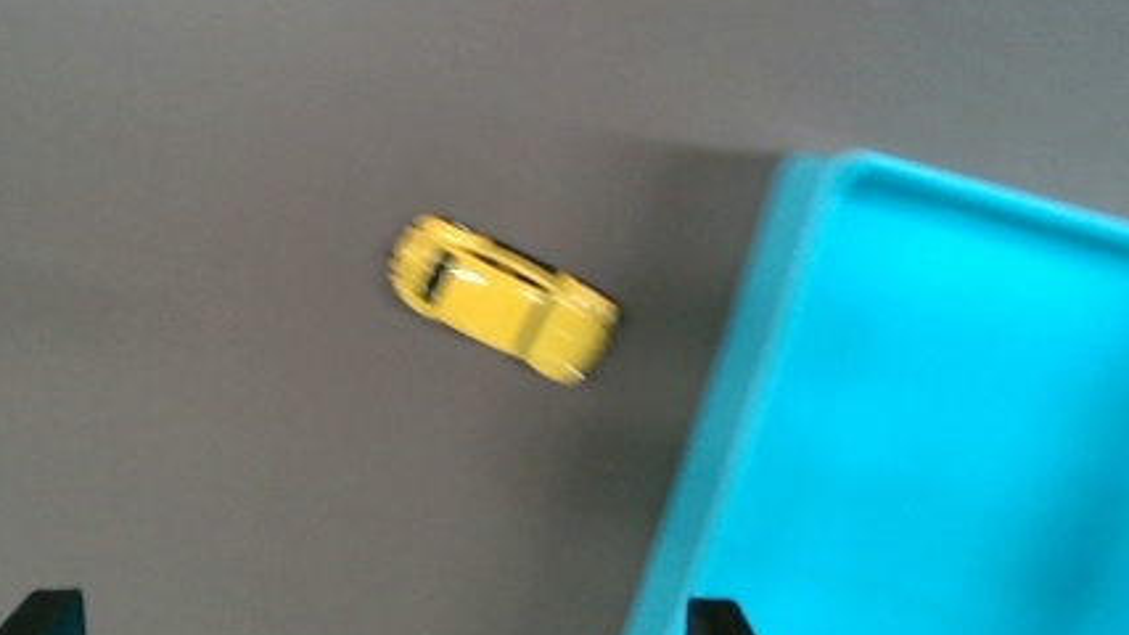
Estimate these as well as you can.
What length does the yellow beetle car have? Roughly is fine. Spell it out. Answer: Eleven centimetres.
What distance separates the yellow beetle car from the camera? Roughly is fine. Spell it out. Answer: Forty-seven centimetres.
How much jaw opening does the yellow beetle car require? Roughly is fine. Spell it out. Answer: Five centimetres.
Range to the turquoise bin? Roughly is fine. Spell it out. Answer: Fifty-one centimetres.
